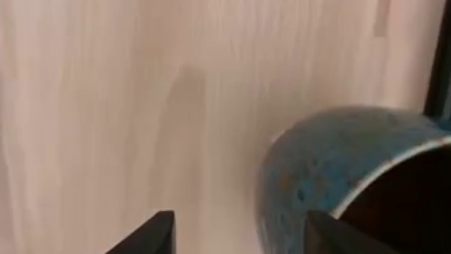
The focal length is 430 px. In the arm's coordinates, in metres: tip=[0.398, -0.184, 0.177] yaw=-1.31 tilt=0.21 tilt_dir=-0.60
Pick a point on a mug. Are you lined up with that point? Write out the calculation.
Mug: at (408, 230)
Where the gripper would land: (184, 130)
Offset right in the image ≈ 0.098 m
Offset up in the image ≈ -0.039 m
Image right, in the arm's axes = (cos(yaw), sin(yaw)) = (cos(-1.31), sin(-1.31)) = (0.258, -0.966)
Image up, in the arm's axes = (-sin(yaw), cos(yaw)) = (0.966, 0.258)
Move = offset right × image right + offset up × image up = 0.098 × (0.258, -0.966) + (-0.039) × (0.966, 0.258) = (-0.012, -0.105) m
Goal = tip + move = (0.398, -0.184) + (-0.012, -0.105) = (0.386, -0.289) m
Length of the move = √((-0.012)² + (-0.105)²) = 0.106 m
Lined up (within 0.02 m)? 0.106 ≥ 0.02, so no
